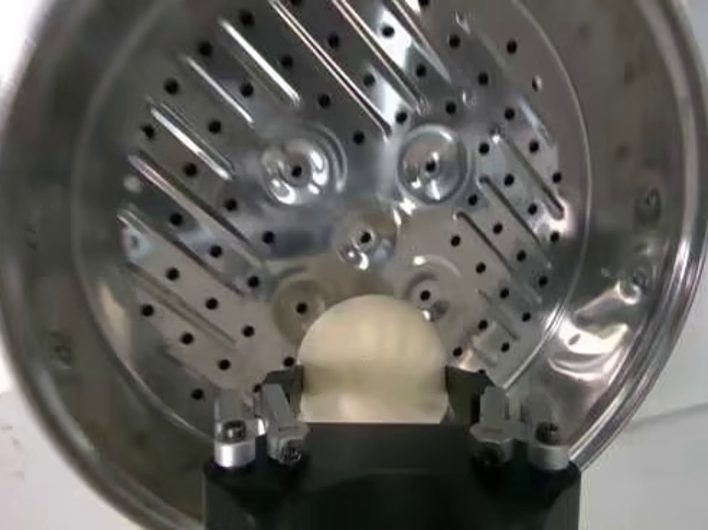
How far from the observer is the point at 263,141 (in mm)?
227

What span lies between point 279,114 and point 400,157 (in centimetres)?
6.5

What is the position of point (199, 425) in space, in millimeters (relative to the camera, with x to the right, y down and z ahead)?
(-80, 83, 244)

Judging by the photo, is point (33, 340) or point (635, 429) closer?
point (33, 340)

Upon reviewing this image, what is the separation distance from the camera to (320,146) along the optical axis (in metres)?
0.235

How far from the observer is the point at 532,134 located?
10.34 inches

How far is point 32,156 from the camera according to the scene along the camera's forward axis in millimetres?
163

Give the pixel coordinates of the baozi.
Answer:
(371,357)

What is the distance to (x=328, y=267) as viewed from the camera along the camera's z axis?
0.252 metres

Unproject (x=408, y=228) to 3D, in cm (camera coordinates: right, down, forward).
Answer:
(3.0, -2.0, 25.7)

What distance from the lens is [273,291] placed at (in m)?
0.248

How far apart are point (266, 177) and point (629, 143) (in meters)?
0.186

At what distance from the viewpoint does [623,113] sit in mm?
235

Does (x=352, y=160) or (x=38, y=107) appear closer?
(x=38, y=107)

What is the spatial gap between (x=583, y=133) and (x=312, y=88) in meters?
0.153

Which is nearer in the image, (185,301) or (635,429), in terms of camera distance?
(185,301)

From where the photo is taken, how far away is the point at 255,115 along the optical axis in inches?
8.80

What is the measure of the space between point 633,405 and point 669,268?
0.232 feet
